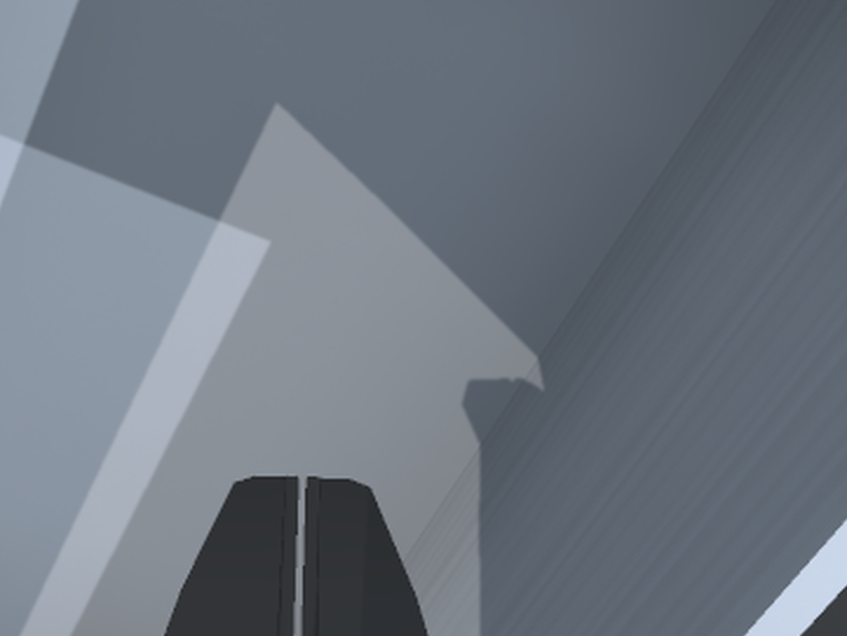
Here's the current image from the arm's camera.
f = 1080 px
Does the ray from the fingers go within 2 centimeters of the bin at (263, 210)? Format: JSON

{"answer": true}

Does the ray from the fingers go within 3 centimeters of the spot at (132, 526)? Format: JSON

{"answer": false}

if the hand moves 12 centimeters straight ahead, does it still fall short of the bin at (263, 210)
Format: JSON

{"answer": false}

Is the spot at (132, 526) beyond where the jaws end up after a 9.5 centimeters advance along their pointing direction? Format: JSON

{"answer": false}

